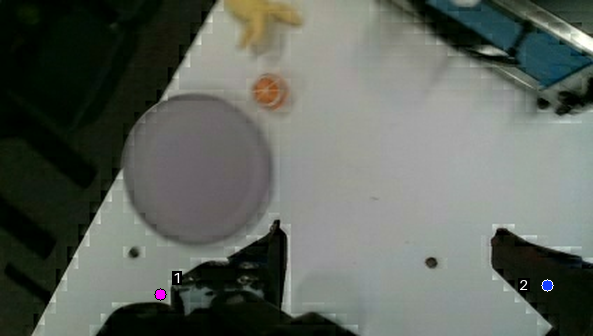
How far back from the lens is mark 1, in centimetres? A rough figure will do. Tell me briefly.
Approximately 50 cm.
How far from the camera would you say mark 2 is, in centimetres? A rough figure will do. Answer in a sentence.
The camera is 14 cm from mark 2.
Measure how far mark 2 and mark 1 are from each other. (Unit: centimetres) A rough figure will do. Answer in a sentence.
It comes to 46 cm.
